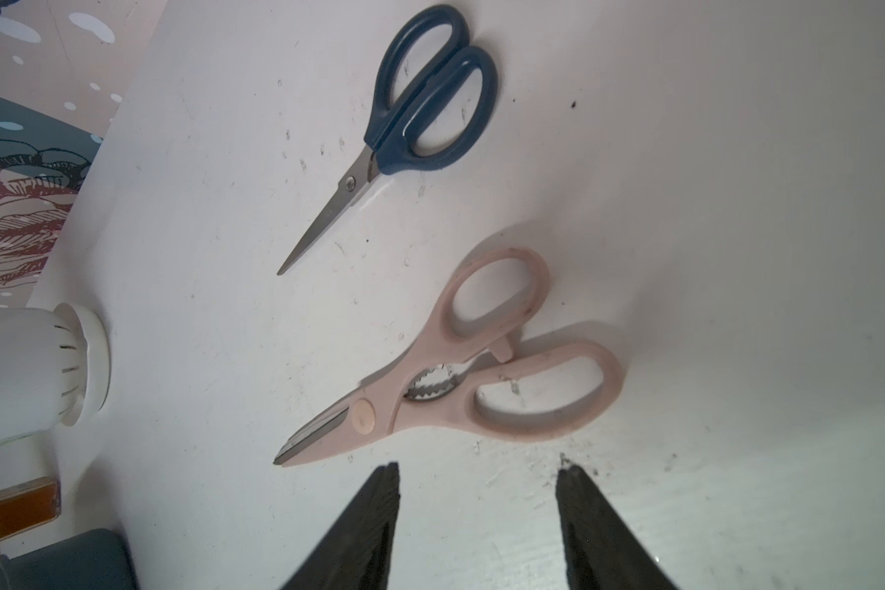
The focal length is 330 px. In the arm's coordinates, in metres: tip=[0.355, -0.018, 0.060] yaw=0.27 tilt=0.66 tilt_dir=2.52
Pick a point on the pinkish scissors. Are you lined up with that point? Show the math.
Pinkish scissors: at (373, 412)
Where the gripper would land if lowered straight down: (526, 427)
Error right in the picture ≈ -0.085 m
Error up in the picture ≈ -0.006 m (measured in the arm's xy plane; from this camera angle, the point appears above the landing spot)
Picture right, in the arm's axes = (cos(yaw), sin(yaw)) = (cos(0.27), sin(0.27)) = (0.964, 0.267)
Picture up, in the arm's axes = (-sin(yaw), cos(yaw)) = (-0.267, 0.964)
Move = error right × picture right + error up × picture up = -0.085 × (0.964, 0.267) + (-0.006) × (-0.267, 0.964) = (-0.080, -0.028) m
Target = tip + move = (0.355, -0.018) + (-0.080, -0.028) = (0.275, -0.046) m
Length of the move = √((-0.080)² + (-0.028)²) = 0.085 m
Lined up (within 0.02 m)? 0.085 ≥ 0.02, so no
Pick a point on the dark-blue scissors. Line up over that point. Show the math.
Dark-blue scissors: at (399, 120)
Where the gripper would land if lowered straight down: (526, 427)
Error right in the picture ≈ -0.059 m
Error up in the picture ≈ 0.131 m
Picture right, in the arm's axes = (cos(yaw), sin(yaw)) = (cos(0.27), sin(0.27)) = (0.964, 0.267)
Picture up, in the arm's axes = (-sin(yaw), cos(yaw)) = (-0.267, 0.964)
Move = error right × picture right + error up × picture up = -0.059 × (0.964, 0.267) + 0.131 × (-0.267, 0.964) = (-0.092, 0.111) m
Target = tip + move = (0.355, -0.018) + (-0.092, 0.111) = (0.263, 0.093) m
Length of the move = √((-0.092)² + 0.111²) = 0.144 m
Already lined up (within 0.02 m)? 0.144 ≥ 0.02, so no
